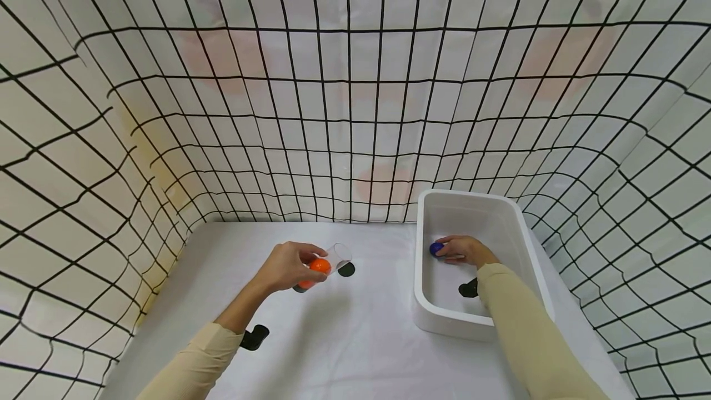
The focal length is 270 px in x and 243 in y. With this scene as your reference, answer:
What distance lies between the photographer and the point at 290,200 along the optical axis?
76.5cm

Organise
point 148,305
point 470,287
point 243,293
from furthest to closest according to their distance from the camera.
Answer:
point 148,305
point 470,287
point 243,293

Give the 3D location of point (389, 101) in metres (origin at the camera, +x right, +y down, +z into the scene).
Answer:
(0.077, -0.213, 0.516)

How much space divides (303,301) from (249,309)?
279 millimetres

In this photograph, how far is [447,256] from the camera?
70.5cm

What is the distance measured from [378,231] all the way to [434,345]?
337 mm

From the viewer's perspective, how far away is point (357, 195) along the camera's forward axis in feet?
2.34

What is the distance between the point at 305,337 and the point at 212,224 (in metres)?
0.48

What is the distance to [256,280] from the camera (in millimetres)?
404

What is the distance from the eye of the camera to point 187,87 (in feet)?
1.74

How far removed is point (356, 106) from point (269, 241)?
0.48 m

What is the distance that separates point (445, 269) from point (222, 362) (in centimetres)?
54.1

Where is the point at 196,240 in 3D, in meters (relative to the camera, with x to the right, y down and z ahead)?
(-0.443, 0.127, 0.775)

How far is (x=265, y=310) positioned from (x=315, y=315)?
0.12 m

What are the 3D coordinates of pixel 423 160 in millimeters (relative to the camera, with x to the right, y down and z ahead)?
(170, -104, 613)

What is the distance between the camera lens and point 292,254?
1.497 ft

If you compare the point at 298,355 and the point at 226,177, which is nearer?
the point at 298,355

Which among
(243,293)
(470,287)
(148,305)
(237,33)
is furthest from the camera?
(148,305)

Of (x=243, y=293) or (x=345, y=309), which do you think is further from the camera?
(x=345, y=309)

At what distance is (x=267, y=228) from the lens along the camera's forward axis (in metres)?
0.82

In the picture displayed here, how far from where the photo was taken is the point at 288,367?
0.53 m

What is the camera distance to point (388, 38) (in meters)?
0.44

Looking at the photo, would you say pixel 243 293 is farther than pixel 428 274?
No
